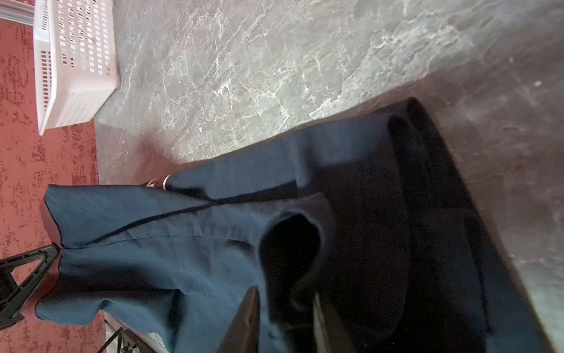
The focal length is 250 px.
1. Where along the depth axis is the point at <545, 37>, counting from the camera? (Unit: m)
0.101 meters
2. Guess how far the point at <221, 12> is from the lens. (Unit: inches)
9.9 inches
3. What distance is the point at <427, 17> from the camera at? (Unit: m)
0.129 meters
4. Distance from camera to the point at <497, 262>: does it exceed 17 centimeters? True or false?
false
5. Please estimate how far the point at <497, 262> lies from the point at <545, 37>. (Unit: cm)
9.2 centimeters
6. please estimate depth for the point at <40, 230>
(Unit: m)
0.627 meters
